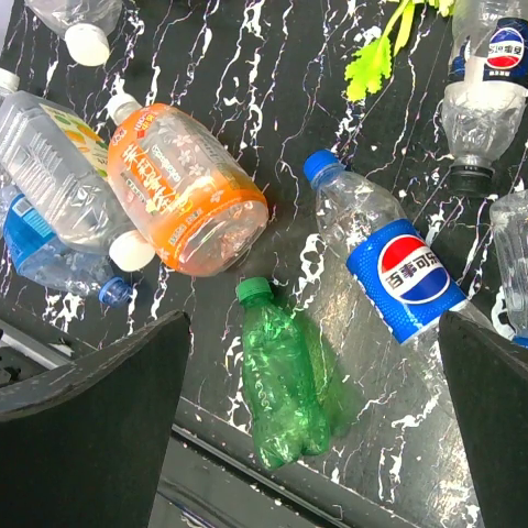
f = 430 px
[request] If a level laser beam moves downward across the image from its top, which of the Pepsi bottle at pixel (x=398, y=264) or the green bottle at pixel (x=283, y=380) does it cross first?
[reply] The Pepsi bottle.
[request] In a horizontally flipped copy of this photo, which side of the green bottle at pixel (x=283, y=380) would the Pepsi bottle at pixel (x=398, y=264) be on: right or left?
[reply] Left.
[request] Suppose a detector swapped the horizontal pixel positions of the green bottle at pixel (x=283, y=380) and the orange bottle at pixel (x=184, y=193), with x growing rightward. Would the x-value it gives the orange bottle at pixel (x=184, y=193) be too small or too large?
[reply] Too large.
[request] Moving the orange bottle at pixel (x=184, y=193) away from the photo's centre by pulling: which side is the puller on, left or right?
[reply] Left.
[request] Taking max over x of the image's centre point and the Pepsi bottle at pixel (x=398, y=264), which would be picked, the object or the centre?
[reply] The object.
